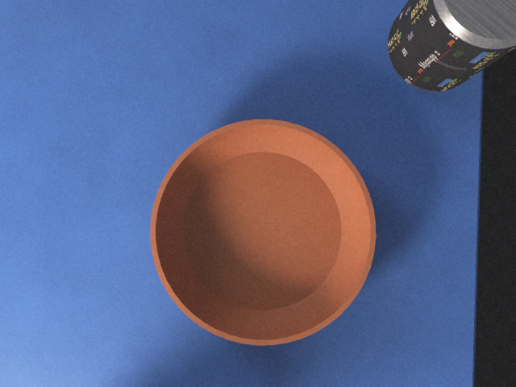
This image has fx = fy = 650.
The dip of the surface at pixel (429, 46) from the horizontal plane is 90 degrees.
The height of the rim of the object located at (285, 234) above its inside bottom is 33 mm.
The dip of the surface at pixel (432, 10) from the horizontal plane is 89 degrees.
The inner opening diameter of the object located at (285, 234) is 138 mm.
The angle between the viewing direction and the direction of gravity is 2 degrees.
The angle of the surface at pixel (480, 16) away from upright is 90 degrees.
